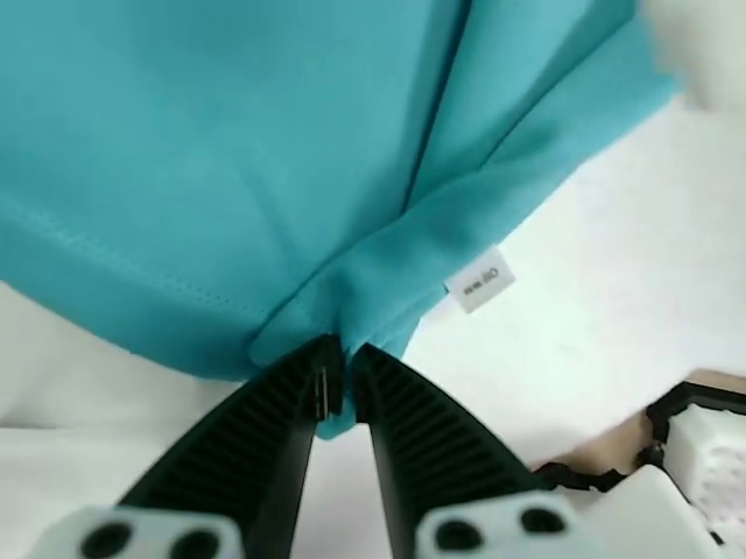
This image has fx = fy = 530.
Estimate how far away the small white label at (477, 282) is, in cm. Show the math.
True size ≈ 1.7 cm
Edges: (455, 300), (505, 262)
Size in pixels = sqrt((505 - 455)^2 + (300 - 262)^2) = 63 px
Distance from the camera = focal length * true size / size in pixels = 530 * 1.7 / 63 = 14.3 cm
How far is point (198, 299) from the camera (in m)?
0.141
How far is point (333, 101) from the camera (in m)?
0.122
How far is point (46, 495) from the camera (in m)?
0.147
